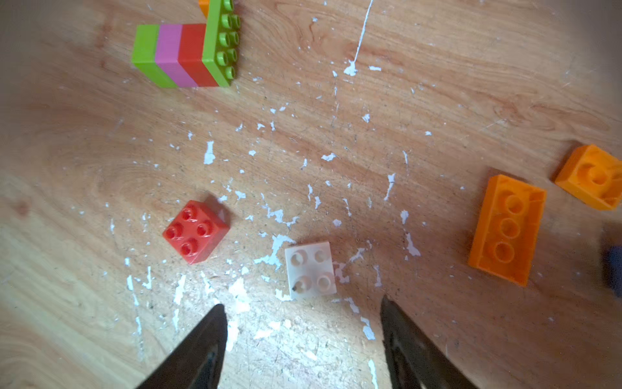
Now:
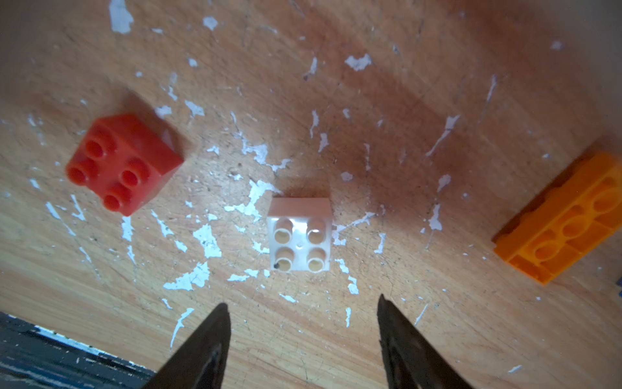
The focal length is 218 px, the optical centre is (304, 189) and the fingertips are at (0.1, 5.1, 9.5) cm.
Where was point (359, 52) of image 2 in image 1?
[327, 152]
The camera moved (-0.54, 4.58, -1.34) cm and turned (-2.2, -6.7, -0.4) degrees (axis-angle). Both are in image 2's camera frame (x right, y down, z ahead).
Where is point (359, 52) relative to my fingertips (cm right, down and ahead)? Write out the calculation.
In image 1: (327, 152)
Lens distortion: small
Corrected for the turn = (327, 152) rotated by (2.2, 6.7, 0.4) degrees = (354, 143)
Shift in y = 143 − 52 = 91 px
Pixels from centre = 143 − 189 = -46 px
Depth = (focal length × move down − pixels from centre × move ahead) ÷ shift = (218 × 4.58 − (-46) × (-1.34)) ÷ 91 = (998.44 − 61.64) ÷ 91 = 936.8 ÷ 91 = 10.3 cm
Right of the camera ≈ 2.6 cm
Down from the camera ≈ -6.1 cm
From the fingertips = (right, down, depth) − fingertips = (2.6, -6.1, 10.3) − (0.1, 5.1, 9.5) = (2.5, -11.2, 0.8) cm
Between the fingers? no
